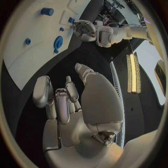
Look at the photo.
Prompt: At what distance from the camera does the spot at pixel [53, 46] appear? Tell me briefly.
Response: About 19 centimetres from the camera.

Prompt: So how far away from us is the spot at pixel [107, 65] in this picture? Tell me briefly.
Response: 212 centimetres, roughly.

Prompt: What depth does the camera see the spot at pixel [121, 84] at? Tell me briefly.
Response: Estimated at 137 centimetres.

